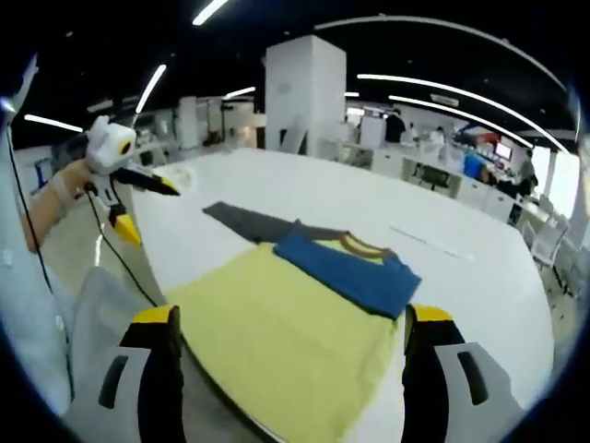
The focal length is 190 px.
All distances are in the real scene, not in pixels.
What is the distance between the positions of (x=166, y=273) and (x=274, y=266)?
9.55 inches

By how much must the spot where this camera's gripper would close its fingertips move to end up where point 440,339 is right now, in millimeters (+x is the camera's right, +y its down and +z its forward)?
(57, -2, -70)

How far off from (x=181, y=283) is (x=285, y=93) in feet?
10.54

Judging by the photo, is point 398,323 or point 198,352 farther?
point 398,323

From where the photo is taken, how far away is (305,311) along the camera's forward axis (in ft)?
0.98

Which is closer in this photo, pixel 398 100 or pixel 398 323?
pixel 398 323

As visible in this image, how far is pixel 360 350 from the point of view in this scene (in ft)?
0.75

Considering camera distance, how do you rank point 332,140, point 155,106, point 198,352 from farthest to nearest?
point 155,106 → point 332,140 → point 198,352

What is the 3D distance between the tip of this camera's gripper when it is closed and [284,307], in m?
0.20

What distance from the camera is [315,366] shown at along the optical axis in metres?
0.21

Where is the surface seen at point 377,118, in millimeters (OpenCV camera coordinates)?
(1100, -1323, 2074)

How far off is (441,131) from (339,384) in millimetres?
6555

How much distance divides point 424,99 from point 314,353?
7.04 meters

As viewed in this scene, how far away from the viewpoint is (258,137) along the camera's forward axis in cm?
362.8

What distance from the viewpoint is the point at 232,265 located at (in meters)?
0.39

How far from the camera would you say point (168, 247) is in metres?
0.43

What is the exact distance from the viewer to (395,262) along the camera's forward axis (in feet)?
1.30

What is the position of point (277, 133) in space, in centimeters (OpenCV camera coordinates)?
(-22.9, -151.3, 309.2)

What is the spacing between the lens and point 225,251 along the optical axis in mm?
437

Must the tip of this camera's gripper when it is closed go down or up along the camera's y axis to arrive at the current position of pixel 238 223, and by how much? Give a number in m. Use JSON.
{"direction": "up", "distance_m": 0.051}

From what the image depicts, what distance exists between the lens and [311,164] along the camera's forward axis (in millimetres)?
1202

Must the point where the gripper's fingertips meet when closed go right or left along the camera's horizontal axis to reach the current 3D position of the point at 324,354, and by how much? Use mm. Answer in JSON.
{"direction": "right", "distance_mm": 35}

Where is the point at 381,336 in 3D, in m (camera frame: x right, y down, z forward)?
(0.139, 0.177, 0.243)

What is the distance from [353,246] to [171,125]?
6.24 meters

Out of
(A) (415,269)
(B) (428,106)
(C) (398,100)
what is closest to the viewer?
(A) (415,269)

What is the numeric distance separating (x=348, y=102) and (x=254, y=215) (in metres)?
6.45

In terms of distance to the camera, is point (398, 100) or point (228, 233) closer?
point (228, 233)
